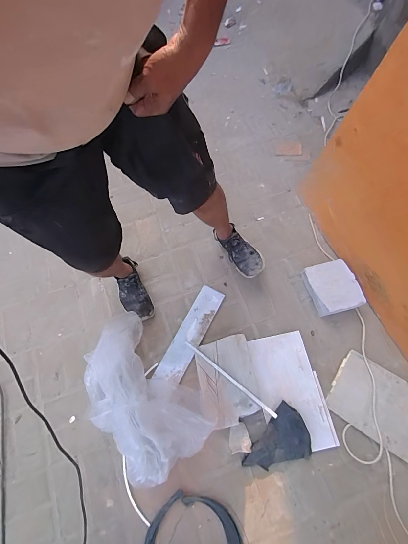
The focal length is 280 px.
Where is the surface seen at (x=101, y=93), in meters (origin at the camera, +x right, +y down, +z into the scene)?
(-0.112, -0.196, 0.302)

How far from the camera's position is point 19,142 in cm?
32.9

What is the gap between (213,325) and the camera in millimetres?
1116

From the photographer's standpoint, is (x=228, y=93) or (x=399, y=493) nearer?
(x=399, y=493)

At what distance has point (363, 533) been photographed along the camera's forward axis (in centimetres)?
85.1

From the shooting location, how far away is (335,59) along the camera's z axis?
5.060ft

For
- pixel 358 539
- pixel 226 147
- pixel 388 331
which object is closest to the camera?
pixel 358 539

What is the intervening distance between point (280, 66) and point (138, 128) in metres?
1.613

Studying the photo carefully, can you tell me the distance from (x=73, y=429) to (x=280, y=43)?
238.7 cm

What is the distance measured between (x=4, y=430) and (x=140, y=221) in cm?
94.9

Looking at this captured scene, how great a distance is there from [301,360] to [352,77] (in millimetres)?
1649

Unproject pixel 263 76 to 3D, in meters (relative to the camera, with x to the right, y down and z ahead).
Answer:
(0.355, -1.159, 1.634)

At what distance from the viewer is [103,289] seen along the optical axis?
1173 mm

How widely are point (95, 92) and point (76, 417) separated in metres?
1.066

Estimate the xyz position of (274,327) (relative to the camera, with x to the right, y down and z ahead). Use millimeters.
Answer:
(281, 220, 1101)

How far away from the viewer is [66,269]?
1217mm

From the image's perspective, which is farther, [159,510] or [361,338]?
[361,338]

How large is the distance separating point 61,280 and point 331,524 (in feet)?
4.309

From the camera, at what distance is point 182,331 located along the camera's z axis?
110.4cm

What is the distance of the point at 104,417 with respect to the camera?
813mm

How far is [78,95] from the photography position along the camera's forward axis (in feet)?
0.935

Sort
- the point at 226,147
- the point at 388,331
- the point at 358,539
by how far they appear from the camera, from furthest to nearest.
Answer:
1. the point at 226,147
2. the point at 388,331
3. the point at 358,539

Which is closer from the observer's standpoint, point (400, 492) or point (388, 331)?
point (400, 492)
